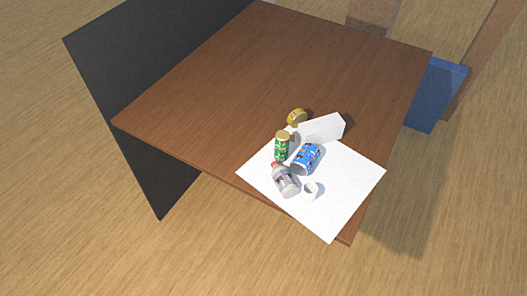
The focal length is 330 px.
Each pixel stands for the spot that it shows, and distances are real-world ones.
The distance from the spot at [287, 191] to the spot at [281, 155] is 6.3 inches.
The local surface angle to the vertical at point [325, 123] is 89°.
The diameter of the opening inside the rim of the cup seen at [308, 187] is 1.8 inches.
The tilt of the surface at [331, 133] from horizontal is 90°.
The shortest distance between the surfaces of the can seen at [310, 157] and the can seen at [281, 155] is 1.2 inches.
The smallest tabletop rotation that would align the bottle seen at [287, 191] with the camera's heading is 25°.
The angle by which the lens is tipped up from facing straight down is 39°.
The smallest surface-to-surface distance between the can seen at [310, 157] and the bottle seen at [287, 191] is 0.6 inches.
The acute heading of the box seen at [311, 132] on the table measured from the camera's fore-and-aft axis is 67°.
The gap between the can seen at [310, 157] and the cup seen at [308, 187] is 1.8 inches.
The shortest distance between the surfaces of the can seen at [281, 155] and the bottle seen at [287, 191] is 0.8 inches.
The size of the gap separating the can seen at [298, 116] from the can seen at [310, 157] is 4.4 inches.
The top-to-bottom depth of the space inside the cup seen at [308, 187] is 2.1 inches.
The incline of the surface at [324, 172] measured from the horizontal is 0°.
